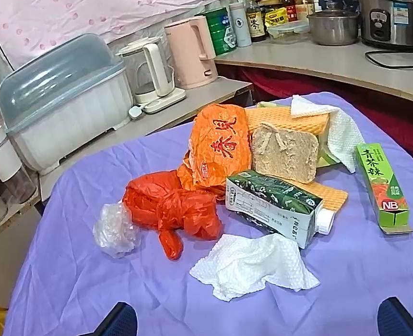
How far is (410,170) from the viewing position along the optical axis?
14.42 inches

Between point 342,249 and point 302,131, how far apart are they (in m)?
0.159

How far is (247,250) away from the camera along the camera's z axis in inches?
11.92

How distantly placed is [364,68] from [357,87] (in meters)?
0.065

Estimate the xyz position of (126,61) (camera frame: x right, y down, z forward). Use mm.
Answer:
(-263, -342, 877)

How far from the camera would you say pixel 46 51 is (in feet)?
2.737

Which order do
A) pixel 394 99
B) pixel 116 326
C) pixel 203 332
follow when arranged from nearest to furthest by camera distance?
pixel 116 326, pixel 203 332, pixel 394 99

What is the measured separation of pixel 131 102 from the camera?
879mm

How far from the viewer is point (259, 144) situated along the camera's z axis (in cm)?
40.8

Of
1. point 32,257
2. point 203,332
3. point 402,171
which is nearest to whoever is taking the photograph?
point 203,332

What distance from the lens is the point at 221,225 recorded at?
1.233 feet

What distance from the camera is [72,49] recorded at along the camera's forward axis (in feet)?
2.556

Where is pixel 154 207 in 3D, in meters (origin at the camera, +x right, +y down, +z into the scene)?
(-0.070, 0.051, 0.390)

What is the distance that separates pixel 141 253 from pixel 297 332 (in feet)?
0.732

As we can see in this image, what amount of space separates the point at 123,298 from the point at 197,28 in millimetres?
836

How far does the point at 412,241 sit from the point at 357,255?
0.073m

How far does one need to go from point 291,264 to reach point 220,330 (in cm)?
9.6

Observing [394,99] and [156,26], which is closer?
[394,99]

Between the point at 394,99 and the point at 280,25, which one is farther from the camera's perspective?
the point at 280,25

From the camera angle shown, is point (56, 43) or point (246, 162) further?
point (56, 43)

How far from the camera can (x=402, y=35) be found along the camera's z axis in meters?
0.705

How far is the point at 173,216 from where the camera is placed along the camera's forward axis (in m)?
0.356

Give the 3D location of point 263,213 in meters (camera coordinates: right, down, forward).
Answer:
(0.066, 0.051, 0.331)
